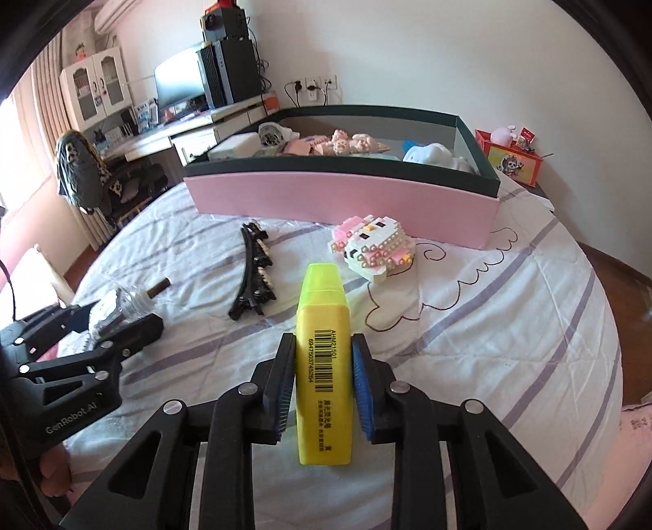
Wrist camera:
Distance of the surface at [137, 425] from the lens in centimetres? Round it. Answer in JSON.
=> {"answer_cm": 10}
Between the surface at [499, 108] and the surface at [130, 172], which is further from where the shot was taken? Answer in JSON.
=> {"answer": "surface at [130, 172]"}
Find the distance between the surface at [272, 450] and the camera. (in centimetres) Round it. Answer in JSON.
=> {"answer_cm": 9}
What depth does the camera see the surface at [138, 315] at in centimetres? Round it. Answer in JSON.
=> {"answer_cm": 13}
